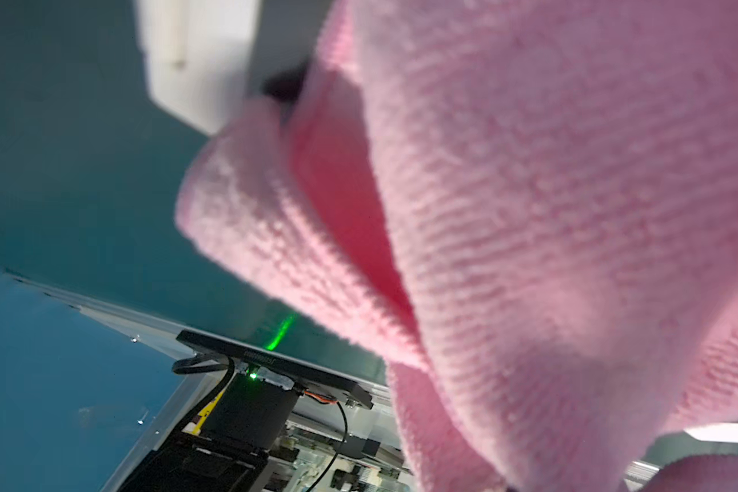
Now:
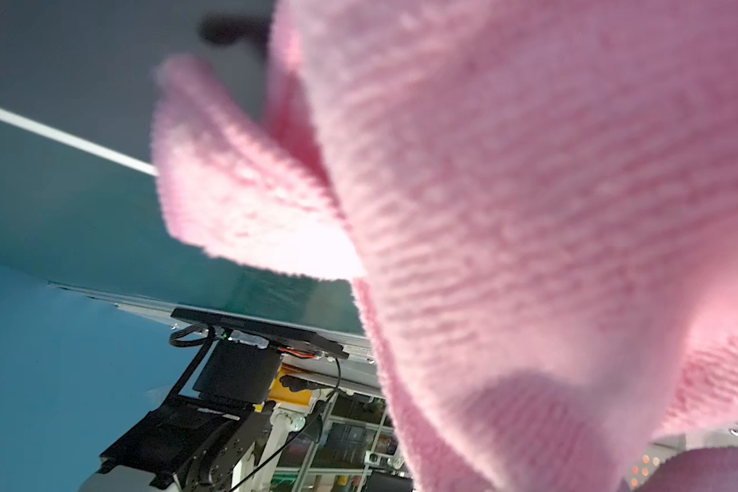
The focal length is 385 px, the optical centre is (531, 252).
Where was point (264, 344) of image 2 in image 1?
[289, 385]
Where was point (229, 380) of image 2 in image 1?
[243, 420]
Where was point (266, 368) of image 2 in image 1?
[283, 409]
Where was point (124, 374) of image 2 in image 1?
[60, 379]
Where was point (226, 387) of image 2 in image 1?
[239, 427]
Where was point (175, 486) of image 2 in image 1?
out of view
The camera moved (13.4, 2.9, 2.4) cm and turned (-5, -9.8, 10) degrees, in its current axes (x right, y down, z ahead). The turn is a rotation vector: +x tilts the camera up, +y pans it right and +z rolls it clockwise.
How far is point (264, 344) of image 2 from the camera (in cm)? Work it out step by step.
Same point in image 1: (289, 385)
Lens distortion: small, but non-square pixels can throw off triangulation
Depth ≈ 41.2 cm
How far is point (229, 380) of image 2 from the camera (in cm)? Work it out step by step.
Same point in image 1: (243, 420)
Lens distortion: small, but non-square pixels can throw off triangulation
Depth ≈ 39.7 cm
